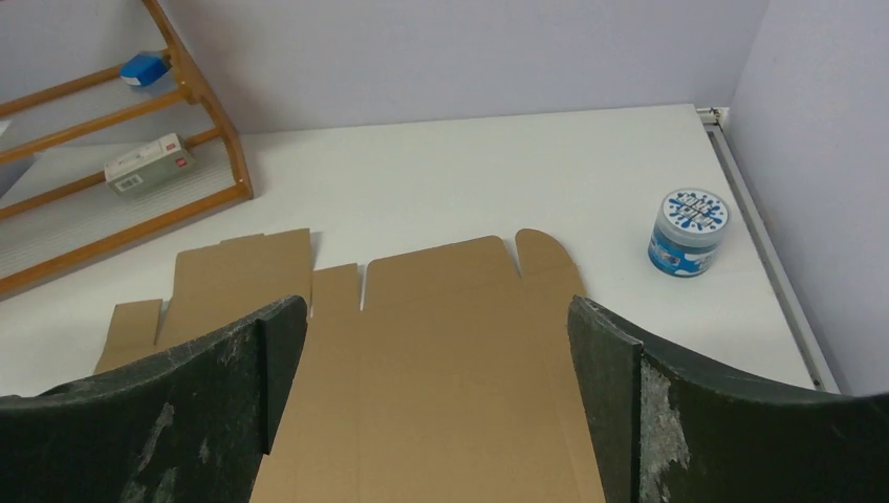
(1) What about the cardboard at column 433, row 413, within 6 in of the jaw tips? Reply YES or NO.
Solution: NO.
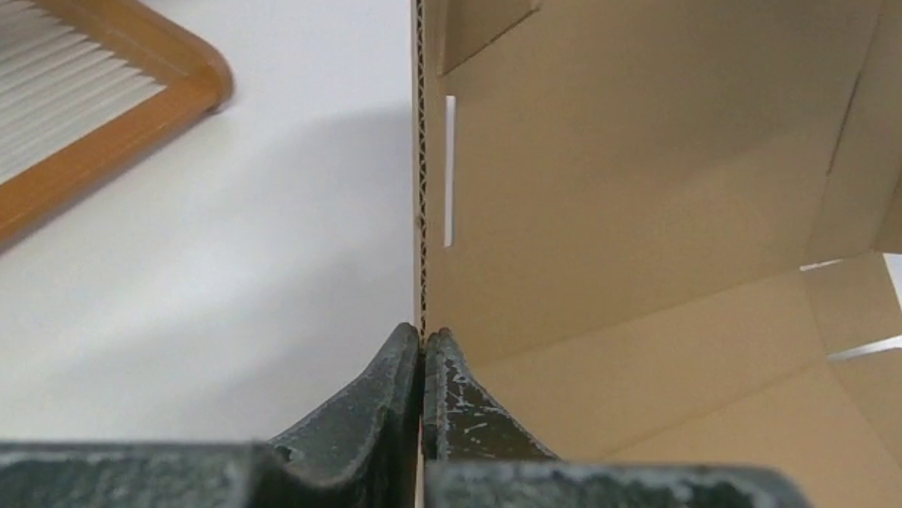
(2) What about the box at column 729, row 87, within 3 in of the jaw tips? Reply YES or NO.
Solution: NO.
